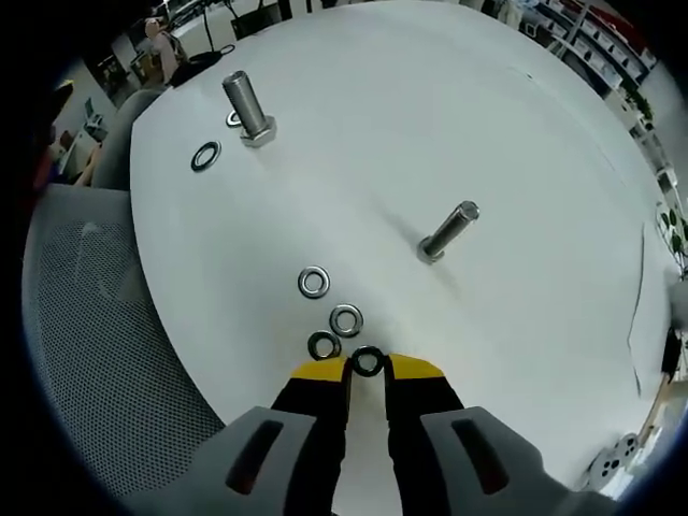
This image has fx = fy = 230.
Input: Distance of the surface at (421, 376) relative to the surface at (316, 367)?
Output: Around 4.4 cm, point to point.
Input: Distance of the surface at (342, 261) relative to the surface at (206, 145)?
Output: Around 18.3 cm, point to point.
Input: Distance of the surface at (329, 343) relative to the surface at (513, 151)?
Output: Around 22.4 cm, point to point.
